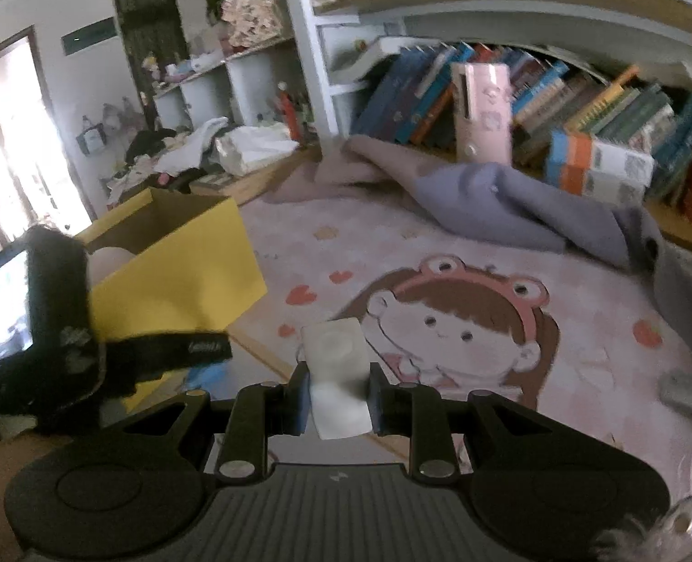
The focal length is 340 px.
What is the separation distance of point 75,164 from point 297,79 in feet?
7.102

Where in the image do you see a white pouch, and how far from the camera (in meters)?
(336, 374), 0.131 meters

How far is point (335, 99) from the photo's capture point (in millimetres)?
599

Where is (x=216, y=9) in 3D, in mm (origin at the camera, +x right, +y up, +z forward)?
(-487, 1052, 925)

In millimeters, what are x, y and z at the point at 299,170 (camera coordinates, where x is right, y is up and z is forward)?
(-78, 187, 552)

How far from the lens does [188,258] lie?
0.282 metres

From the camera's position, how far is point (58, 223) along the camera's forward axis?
2020 mm

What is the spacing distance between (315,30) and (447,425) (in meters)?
0.643

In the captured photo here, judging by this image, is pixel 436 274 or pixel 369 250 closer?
pixel 436 274

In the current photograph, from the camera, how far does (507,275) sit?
0.330m

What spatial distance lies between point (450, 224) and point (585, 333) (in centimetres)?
20.7

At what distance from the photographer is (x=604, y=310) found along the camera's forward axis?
0.262 m

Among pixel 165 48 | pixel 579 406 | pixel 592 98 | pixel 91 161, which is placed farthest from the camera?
pixel 91 161

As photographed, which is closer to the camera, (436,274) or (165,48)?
(436,274)

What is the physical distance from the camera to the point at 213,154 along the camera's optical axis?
76.6 centimetres

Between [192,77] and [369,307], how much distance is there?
1123 millimetres

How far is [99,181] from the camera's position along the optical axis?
6.851 feet

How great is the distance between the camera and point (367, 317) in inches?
12.51
